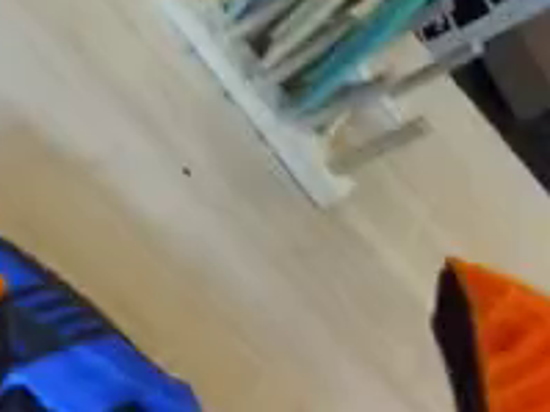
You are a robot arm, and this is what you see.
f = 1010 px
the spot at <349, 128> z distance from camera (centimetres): 48.7
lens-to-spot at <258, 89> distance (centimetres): 44.7
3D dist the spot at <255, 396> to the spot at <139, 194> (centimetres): 9.6
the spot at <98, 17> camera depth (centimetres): 41.9
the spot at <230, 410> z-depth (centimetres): 40.6
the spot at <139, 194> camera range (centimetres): 40.7
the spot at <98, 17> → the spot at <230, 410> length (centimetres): 17.1
